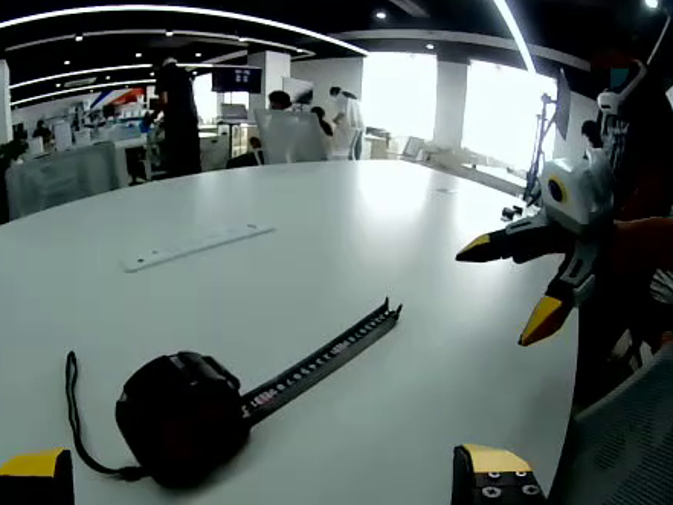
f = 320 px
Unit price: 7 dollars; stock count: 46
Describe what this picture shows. A black tape measure with its blade partly pulled out lies on a white table in a busy office, with a robotic gripper reaching in from the right.
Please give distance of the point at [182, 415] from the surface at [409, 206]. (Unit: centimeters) approximately 82.1 cm
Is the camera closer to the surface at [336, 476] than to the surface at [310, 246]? yes
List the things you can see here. There is a tape measure, a flat white strip, a white table, a robotic gripper, chairs, people and windows.
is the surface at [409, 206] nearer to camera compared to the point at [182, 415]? no
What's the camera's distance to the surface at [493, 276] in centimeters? approximately 55.1 cm
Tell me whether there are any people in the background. Yes, there are.
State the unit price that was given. The unit price is 7 dollars.
